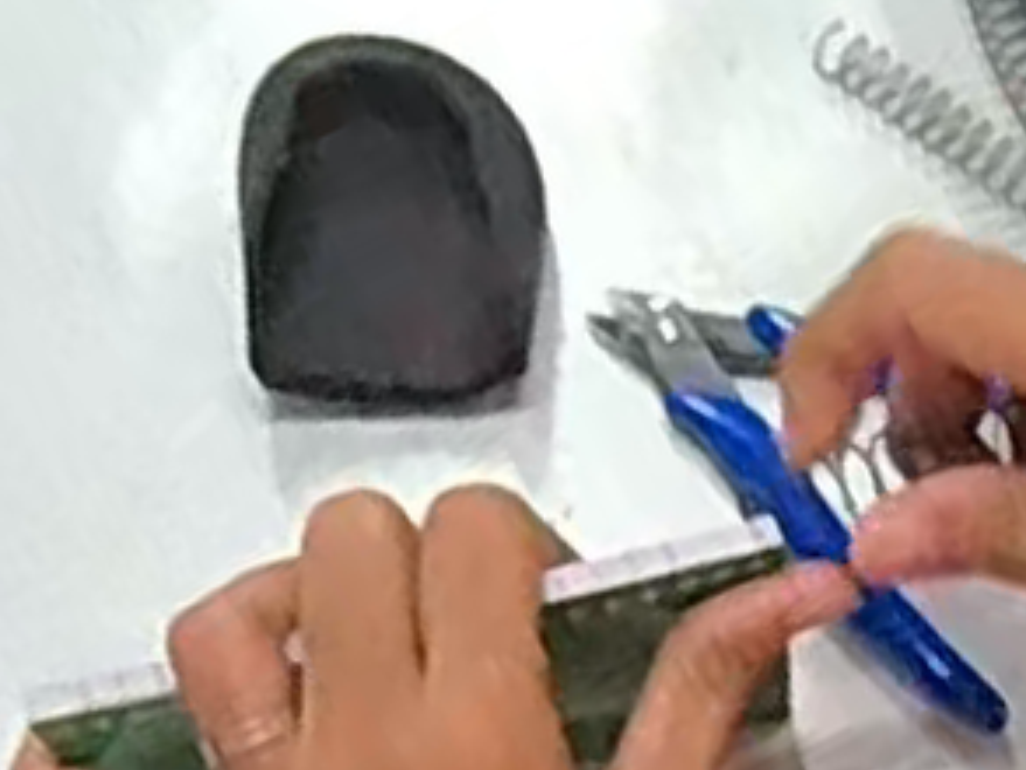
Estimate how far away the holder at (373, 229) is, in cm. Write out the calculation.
Edge pixels: (392, 38), (392, 418)
True size ≈ 8.5 cm
Size in pixels = 418 - 38 = 380 px
Focal length ≈ 2290 px
Depth = focal length * true size / size in pixels = 2290 * 8.5 / 380 = 51.2 cm
